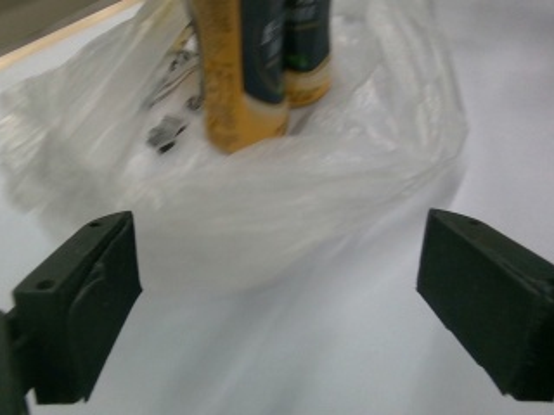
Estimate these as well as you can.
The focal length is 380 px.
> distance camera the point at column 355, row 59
about 0.319 m
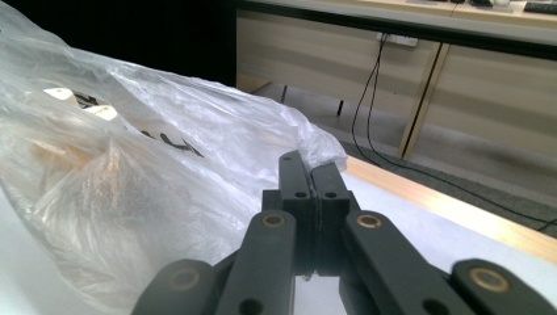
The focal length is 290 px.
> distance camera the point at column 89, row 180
about 0.186 m
